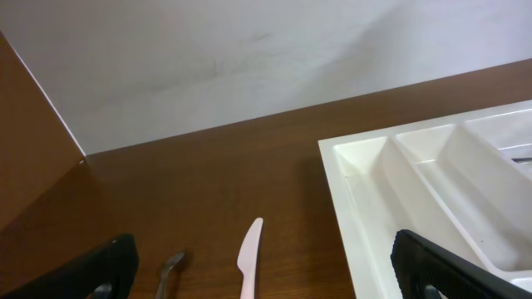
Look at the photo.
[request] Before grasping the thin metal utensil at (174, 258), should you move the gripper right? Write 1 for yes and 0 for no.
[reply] 0
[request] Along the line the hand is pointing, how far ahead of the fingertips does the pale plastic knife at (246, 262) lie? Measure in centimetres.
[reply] 13.7 cm
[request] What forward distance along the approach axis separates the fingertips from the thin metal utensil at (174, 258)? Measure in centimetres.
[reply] 15.3 cm
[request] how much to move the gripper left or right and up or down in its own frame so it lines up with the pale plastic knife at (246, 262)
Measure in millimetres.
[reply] left 22 mm, down 164 mm
